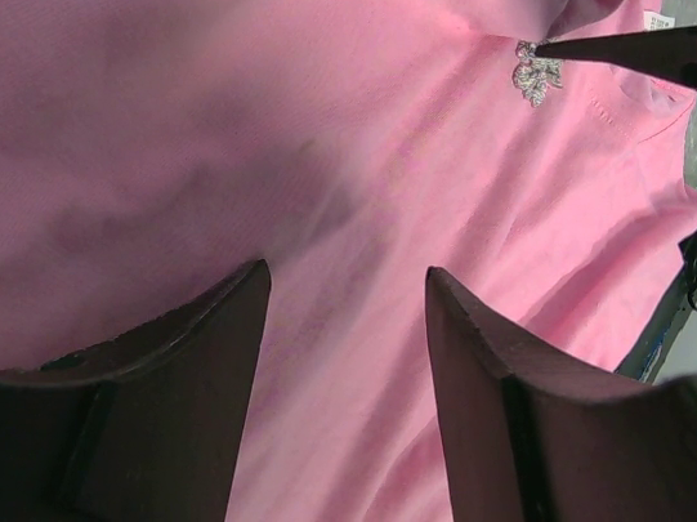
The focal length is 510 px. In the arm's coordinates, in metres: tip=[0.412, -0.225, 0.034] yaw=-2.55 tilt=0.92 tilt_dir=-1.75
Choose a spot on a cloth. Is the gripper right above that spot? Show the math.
Cloth: at (293, 96)
Where the gripper would land: (307, 258)
Gap right in the image: about -0.006 m
Gap up in the image: about 0.051 m
Image right, in the arm's axes = (cos(yaw), sin(yaw)) = (cos(-2.55), sin(-2.55)) = (-0.830, -0.558)
Image up, in the arm's axes = (-sin(yaw), cos(yaw)) = (0.558, -0.830)
Move = gap right * image right + gap up * image up = -0.006 * (-0.830, -0.558) + 0.051 * (0.558, -0.830) = (0.033, -0.039) m
Goal = tip + move = (0.412, -0.225) + (0.033, -0.039) = (0.445, -0.264) m
Distance to move = sqrt(0.033^2 + (-0.039)^2) = 0.051 m
Lined up (within 0.02 m)? 0.051 >= 0.02, so no
